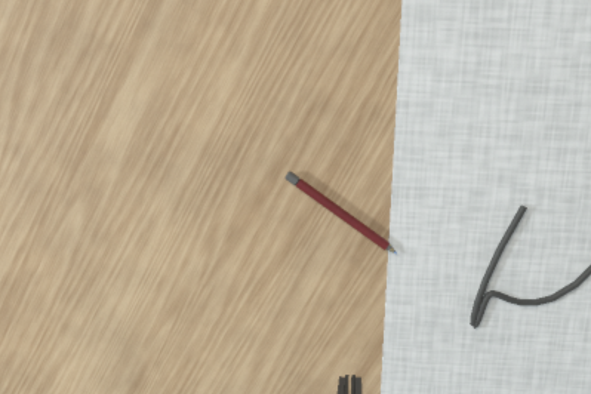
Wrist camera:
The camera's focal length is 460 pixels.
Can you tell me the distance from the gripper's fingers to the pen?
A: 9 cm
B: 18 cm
B
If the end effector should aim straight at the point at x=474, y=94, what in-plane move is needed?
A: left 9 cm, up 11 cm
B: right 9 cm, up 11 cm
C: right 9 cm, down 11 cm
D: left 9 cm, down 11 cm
B
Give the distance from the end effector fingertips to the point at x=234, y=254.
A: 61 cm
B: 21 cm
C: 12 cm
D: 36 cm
B
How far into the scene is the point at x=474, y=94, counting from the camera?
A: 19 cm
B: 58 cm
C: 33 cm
C
